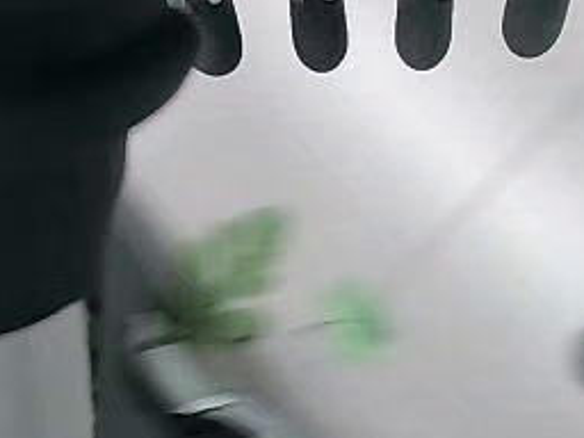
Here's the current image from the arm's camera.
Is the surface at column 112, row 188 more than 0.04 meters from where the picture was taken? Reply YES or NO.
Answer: YES
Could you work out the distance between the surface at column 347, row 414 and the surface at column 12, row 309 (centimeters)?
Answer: 60.5
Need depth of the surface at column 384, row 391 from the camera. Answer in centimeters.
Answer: 62.9
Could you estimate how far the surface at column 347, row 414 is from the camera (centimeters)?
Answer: 64.4
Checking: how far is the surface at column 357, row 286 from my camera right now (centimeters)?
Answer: 65.1
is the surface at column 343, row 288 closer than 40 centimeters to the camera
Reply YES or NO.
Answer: NO
